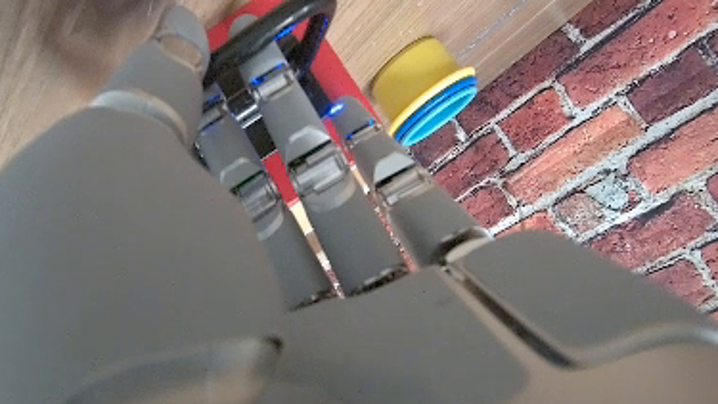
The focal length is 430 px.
Find the distance between the dark metal handle at column 276, row 23 and pixel column 678, row 66.
=> ~70.4 cm
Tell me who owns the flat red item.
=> I can't tell from the photo.
Looking at this photo, what's the depth of the dark metal handle at column 276, row 23?
=> Looks like 13.5 cm.
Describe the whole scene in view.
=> A grey robotic hand reaches across the view, its fingers near a dark curved handle and a flat red item. Beside it are round yellow and blue cup-like pieces on a wood-look surface. A red brick pattern with pale mortar lines fills the right side.
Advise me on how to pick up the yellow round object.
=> Grip it gently around its sides, keeping it steady so the blue part doesn't slip out.
